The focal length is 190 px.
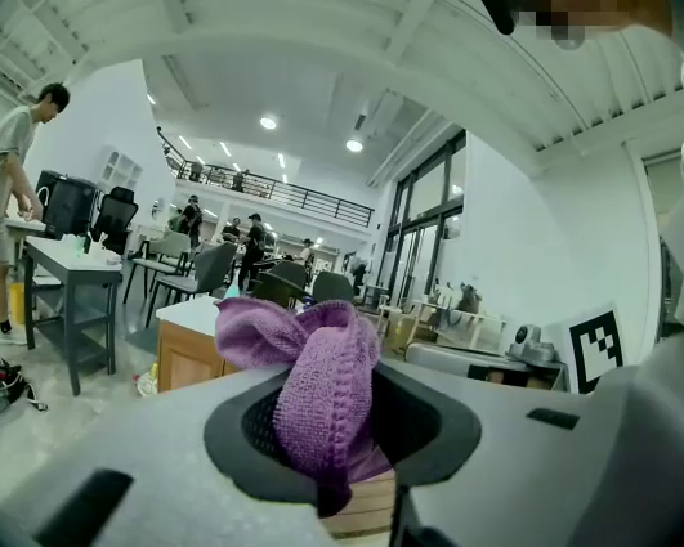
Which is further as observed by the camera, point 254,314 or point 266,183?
point 266,183

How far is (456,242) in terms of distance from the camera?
323.8 cm

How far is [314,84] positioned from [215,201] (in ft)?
15.206

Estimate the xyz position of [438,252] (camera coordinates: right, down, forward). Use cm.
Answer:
(196.1, -40.6, 370.6)

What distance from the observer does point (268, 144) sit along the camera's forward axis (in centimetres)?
552.0

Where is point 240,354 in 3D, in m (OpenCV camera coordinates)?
(-0.057, 0.046, 0.099)

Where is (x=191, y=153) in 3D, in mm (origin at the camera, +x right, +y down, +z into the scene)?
(-5591, -4388, 5348)

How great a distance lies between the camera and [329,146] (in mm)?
5512

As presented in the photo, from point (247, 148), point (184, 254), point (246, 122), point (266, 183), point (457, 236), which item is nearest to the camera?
point (184, 254)

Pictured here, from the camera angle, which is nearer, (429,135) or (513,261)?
(513,261)

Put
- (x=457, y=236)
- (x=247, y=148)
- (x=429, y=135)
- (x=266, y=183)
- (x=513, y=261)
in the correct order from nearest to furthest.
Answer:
(x=513, y=261) → (x=457, y=236) → (x=429, y=135) → (x=247, y=148) → (x=266, y=183)

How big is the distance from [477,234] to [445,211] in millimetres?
1313

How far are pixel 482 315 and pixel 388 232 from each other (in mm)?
4770

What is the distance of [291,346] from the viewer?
0.094 m

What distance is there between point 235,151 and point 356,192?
454.1 centimetres

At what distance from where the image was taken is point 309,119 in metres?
4.552

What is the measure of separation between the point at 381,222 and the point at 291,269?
449.5 cm

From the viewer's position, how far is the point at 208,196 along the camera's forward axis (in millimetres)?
5363

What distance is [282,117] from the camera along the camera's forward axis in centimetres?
455.2

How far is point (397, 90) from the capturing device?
1.179 metres

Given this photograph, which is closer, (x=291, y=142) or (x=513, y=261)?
(x=513, y=261)

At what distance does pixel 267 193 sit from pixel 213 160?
255.3 centimetres

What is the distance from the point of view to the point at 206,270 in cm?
115.9
